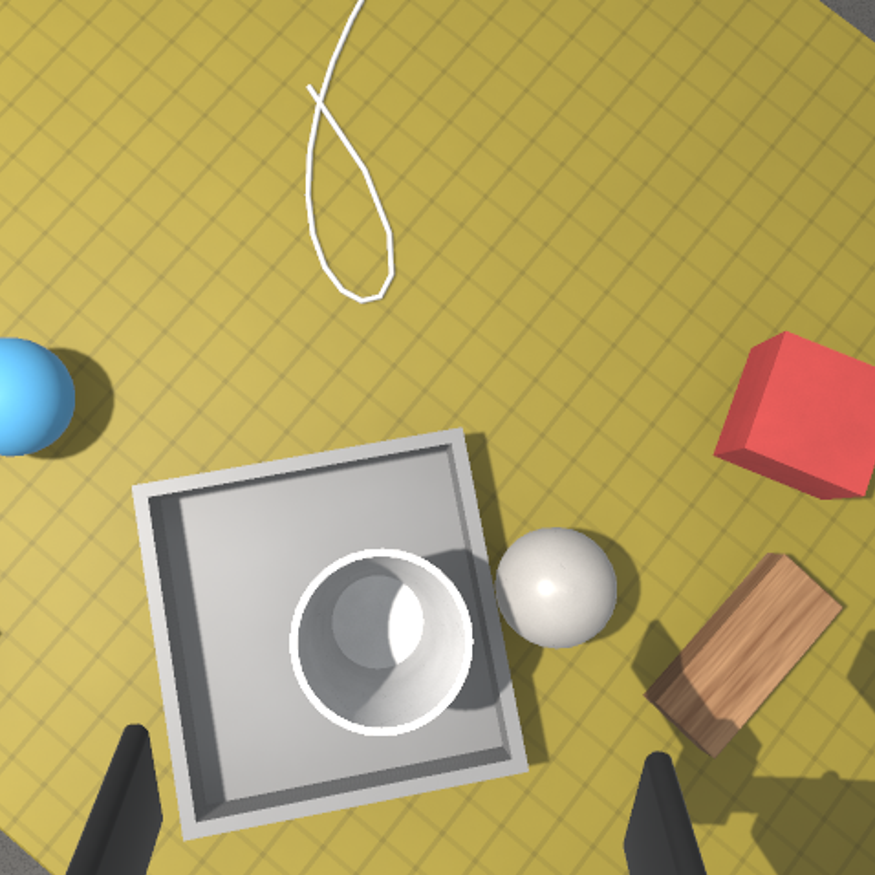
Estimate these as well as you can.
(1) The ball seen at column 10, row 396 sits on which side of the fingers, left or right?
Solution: left
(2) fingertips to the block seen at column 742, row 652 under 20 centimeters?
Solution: nope
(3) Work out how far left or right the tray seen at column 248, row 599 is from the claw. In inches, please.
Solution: left by 3.2 inches
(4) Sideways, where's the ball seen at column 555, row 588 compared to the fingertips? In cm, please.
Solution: right by 6.4 centimeters
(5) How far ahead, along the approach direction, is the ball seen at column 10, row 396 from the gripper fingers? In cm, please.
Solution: 23.9 centimeters
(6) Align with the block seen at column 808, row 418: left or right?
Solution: right
